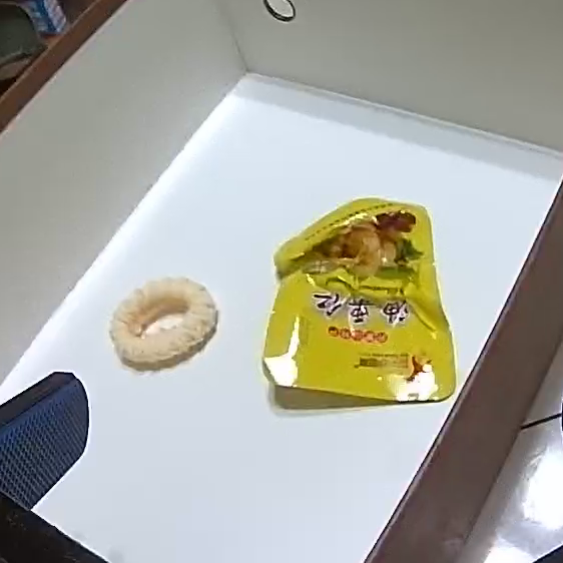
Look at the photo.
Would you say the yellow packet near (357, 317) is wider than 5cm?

Yes

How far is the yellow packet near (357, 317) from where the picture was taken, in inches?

Approx. 12.8in

